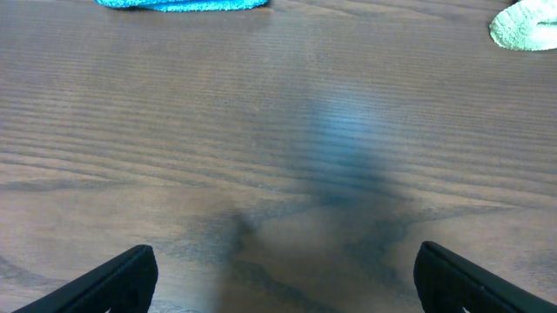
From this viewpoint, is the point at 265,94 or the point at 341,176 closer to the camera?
the point at 341,176

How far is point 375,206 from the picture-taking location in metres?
0.181

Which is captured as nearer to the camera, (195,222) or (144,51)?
(195,222)

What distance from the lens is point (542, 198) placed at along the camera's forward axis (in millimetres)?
183

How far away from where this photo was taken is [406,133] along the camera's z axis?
206 mm

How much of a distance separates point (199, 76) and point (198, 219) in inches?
4.64

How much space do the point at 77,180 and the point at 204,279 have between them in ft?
0.367

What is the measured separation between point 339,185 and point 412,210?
0.048 metres

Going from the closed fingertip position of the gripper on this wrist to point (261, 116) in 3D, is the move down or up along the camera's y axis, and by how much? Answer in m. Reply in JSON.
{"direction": "up", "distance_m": 0.064}

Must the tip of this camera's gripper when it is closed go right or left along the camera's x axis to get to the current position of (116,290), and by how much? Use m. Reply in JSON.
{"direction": "left", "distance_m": 0.043}

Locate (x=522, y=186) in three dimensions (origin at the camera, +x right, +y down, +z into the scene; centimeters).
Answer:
(16.2, 2.0, 18.7)

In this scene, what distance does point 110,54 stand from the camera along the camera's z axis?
0.242 m

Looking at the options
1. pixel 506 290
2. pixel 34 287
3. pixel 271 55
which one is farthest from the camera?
pixel 271 55

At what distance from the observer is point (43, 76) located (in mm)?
230

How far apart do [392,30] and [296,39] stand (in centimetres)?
8.9

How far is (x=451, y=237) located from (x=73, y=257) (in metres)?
0.228

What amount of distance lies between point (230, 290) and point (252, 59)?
0.580 ft

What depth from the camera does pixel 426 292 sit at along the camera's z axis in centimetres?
8.3

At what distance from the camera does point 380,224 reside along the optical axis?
0.576ft

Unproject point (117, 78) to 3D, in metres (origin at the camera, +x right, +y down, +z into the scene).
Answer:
(-0.133, -0.064, 0.229)

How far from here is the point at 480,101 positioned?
219 mm

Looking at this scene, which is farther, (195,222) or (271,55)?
(271,55)

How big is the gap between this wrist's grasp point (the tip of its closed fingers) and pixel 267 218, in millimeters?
83

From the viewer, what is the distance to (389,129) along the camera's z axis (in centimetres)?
20.7

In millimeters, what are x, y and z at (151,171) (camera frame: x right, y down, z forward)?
(-88, 10, 192)

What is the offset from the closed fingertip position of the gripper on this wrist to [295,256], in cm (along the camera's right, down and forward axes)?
(1.0, 2.5, 7.2)

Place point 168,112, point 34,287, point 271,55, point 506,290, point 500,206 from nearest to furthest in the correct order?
point 506,290 → point 34,287 → point 500,206 → point 168,112 → point 271,55
